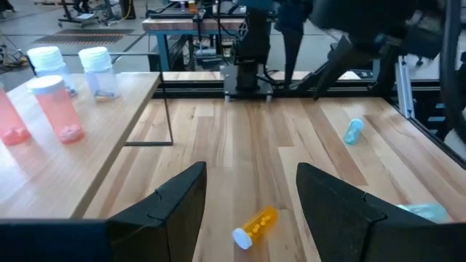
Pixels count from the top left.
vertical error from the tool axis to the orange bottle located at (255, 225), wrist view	Down 169 mm
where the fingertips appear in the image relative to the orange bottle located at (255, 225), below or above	Above
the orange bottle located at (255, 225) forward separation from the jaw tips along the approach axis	157 mm
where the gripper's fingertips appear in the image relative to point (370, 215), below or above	Above
